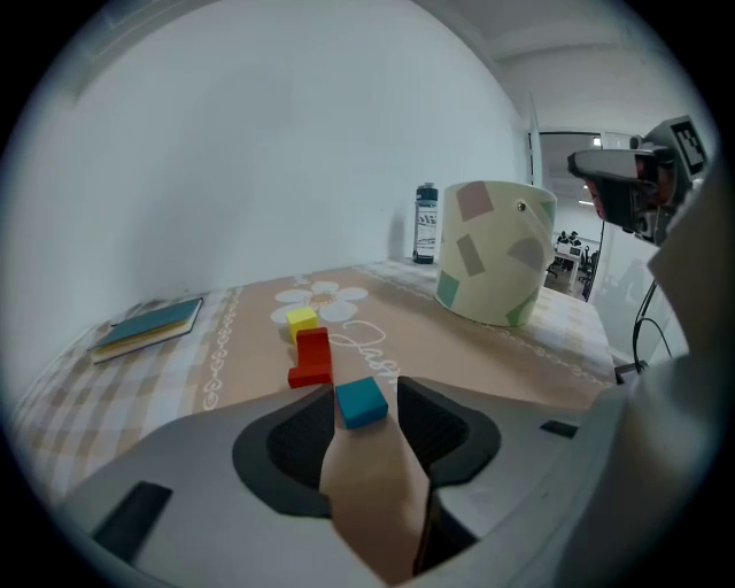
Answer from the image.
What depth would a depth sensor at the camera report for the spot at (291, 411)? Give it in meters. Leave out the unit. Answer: 0.066
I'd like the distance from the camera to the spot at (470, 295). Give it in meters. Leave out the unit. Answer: 0.214
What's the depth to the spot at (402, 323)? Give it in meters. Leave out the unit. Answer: 0.224
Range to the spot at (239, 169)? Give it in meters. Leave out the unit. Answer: 0.303
